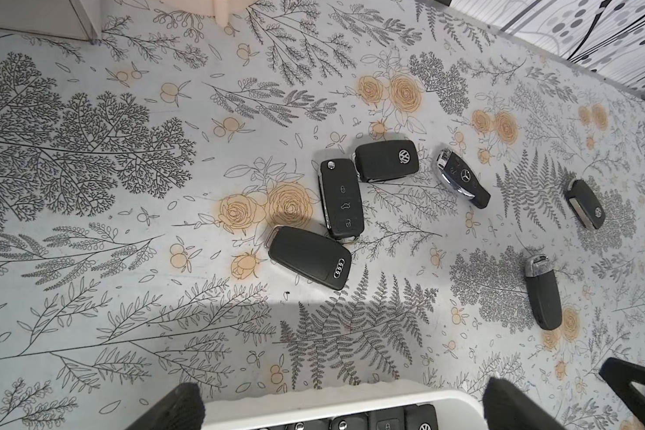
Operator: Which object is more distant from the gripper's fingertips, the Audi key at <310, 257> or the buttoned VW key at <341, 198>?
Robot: buttoned VW key
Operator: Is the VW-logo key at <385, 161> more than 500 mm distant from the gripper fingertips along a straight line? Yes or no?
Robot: No
